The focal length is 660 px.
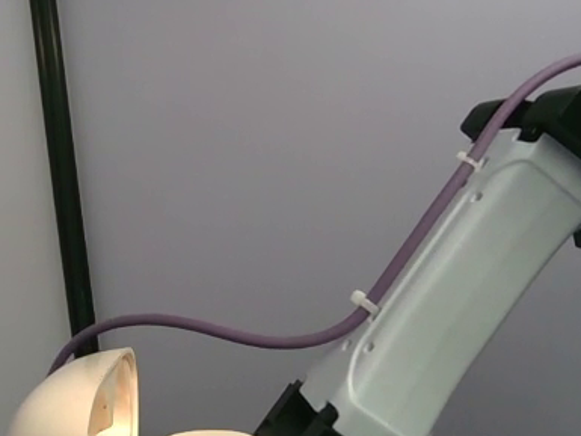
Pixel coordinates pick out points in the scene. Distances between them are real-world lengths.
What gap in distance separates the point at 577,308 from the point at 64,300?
2.205ft

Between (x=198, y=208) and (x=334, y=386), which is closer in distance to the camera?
(x=334, y=386)

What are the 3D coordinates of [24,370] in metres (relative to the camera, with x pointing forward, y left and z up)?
(0.868, 0.367, -0.211)

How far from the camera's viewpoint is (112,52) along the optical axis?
0.89 m

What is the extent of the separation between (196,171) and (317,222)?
0.582 feet

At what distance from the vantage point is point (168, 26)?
0.85 metres

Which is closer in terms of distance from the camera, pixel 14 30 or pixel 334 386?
pixel 334 386

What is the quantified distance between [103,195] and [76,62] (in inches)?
7.64

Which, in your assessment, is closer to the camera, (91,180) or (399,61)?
(399,61)

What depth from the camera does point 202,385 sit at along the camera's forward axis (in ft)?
2.96

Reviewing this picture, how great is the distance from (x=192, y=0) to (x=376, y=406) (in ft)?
2.12

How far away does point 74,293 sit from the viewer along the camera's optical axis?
94.7cm

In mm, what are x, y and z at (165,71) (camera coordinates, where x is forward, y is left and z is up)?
(858, 168, 194)

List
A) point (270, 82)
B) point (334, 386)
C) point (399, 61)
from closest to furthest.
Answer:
point (334, 386), point (399, 61), point (270, 82)

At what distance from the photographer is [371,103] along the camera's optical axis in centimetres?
76.5

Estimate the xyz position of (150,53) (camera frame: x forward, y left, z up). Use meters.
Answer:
(0.862, 0.189, 0.220)

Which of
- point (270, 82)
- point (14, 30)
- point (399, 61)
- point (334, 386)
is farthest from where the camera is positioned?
point (14, 30)

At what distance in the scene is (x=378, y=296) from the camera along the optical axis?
0.35m

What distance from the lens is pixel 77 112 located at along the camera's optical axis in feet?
3.02

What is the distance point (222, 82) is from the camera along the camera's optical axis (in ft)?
2.72

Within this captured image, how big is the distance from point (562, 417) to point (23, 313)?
0.67m

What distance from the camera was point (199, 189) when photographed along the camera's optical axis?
864 mm

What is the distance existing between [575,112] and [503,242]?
6.9 cm
